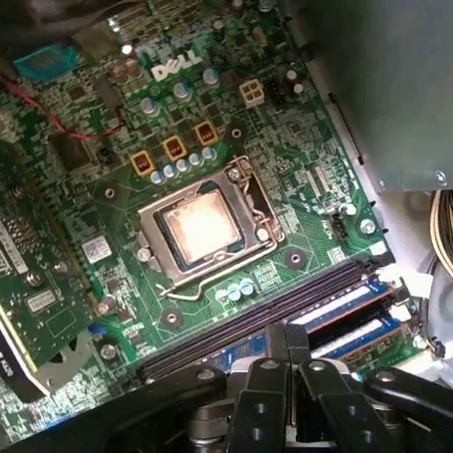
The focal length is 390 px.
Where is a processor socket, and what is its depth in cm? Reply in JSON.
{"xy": [210, 228], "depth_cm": 20.8}
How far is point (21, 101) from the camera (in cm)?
20.6
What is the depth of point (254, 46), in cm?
21.0
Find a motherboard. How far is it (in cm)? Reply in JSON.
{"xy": [173, 186], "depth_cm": 20.9}
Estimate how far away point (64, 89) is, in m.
0.207
